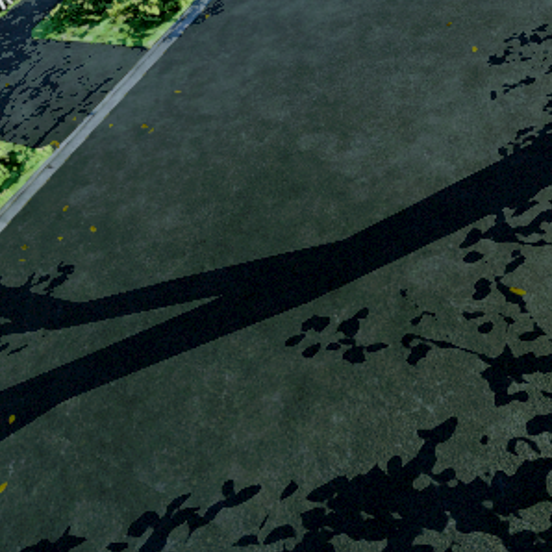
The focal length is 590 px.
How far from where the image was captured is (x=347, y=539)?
3.67 m

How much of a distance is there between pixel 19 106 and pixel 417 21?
17.4ft

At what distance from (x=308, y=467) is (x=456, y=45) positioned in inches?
191

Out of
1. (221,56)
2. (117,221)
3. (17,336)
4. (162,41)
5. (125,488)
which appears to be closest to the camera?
(125,488)

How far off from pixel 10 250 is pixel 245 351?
317 centimetres

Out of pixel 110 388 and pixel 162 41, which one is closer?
pixel 110 388

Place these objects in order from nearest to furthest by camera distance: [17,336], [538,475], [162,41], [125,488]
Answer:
[538,475] → [125,488] → [17,336] → [162,41]

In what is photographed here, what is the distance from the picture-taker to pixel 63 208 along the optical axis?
641 centimetres

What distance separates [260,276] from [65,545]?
262 centimetres

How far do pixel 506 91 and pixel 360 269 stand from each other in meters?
2.43

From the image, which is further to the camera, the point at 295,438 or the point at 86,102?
the point at 86,102

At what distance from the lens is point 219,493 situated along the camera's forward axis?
3.97 meters

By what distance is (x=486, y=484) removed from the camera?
3.77 m

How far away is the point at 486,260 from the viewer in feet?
15.9

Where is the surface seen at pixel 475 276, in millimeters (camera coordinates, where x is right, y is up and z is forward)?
(1418, -20, 4775)

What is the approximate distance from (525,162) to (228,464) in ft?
11.5

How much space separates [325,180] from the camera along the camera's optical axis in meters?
5.80

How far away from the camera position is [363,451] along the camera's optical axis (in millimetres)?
4019

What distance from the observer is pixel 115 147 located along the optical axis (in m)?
6.99

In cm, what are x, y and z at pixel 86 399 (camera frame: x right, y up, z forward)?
(-158, -102, 466)

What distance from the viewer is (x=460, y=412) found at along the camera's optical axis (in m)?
4.10

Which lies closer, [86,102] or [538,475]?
[538,475]

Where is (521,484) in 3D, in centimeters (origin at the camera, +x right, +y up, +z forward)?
(138, -123, 375)
